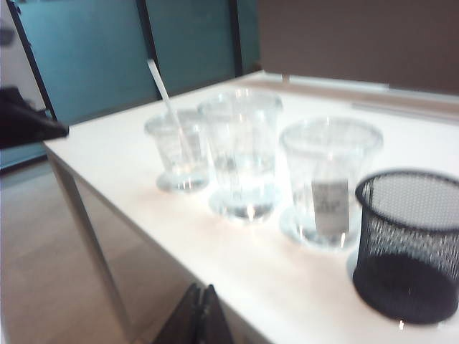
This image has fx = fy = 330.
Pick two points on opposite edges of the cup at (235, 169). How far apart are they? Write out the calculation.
Real span ≈ 15.8 cm
Edge pixels: (232, 218), (241, 90)
Span in the image = sqrt((241 - 232)^2 + (218 - 90)^2) = 128 px
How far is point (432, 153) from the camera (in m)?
0.52
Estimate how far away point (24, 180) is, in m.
2.51
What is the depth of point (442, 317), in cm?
25.5
